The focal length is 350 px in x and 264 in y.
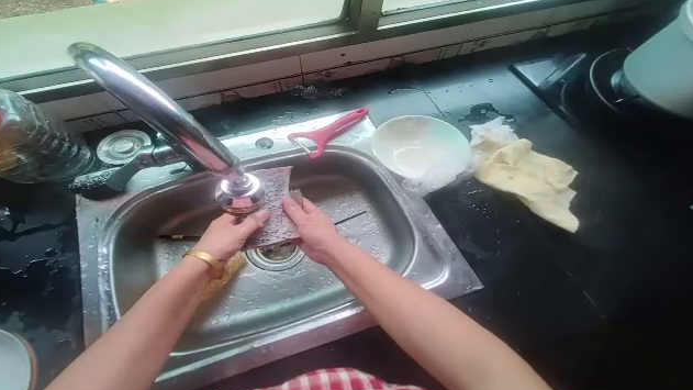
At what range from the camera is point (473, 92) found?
2.110ft

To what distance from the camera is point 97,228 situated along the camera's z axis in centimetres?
52.6

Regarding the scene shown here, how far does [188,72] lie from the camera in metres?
0.503

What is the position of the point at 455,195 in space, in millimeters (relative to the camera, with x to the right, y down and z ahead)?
(170, -3, 561)

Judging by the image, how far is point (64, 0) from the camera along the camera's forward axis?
4.921 meters

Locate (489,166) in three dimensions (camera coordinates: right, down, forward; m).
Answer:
(0.228, -0.063, 0.564)

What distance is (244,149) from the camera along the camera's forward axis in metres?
0.573

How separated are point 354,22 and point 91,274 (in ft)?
2.058

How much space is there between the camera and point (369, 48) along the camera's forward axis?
567mm

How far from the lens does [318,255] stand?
44.8 centimetres

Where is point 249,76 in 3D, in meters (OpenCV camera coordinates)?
(-0.168, -0.271, 0.552)

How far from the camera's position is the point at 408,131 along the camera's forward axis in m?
0.559

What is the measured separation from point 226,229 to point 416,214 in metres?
0.280

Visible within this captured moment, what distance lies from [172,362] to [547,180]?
0.609 m

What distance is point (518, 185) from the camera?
1.786 feet
